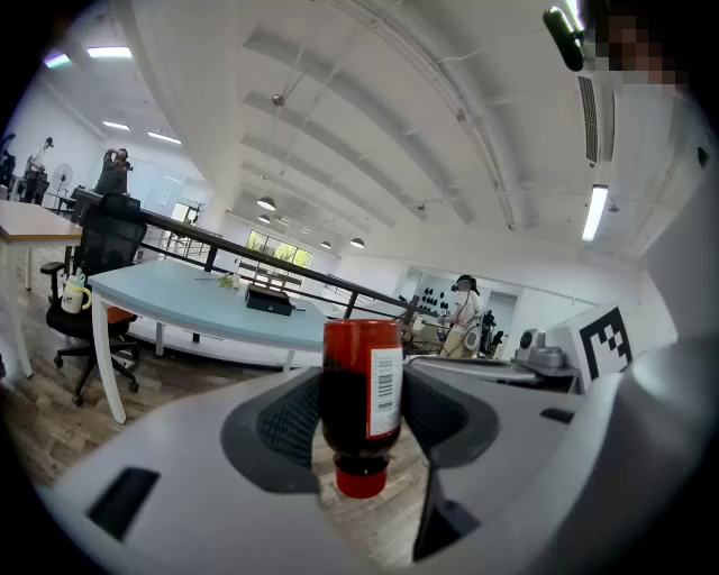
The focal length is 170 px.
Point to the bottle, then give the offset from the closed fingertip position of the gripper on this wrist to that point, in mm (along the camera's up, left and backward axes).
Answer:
(362, 394), offset (0, 7, 33)

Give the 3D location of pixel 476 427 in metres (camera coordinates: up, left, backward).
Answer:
(-0.044, -0.036, -0.038)

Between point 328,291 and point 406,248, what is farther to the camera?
point 328,291

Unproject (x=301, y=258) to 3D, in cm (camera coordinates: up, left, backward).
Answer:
(119.6, 242.2, -664.4)

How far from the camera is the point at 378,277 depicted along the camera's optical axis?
21.173 ft

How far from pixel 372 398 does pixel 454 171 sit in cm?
400.8

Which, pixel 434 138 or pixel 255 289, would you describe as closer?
pixel 255 289

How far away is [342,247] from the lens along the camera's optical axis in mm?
7209

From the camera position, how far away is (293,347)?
67.5 cm

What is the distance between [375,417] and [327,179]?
538.4cm

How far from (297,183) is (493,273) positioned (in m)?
6.105

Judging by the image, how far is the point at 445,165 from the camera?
2689 mm

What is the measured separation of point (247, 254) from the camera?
3.890 ft

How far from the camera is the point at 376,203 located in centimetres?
504.1

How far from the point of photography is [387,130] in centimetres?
216.4

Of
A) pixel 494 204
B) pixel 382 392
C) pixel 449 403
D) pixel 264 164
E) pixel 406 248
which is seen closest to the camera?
pixel 449 403

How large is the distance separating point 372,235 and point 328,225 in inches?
73.49

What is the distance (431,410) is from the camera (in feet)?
0.214
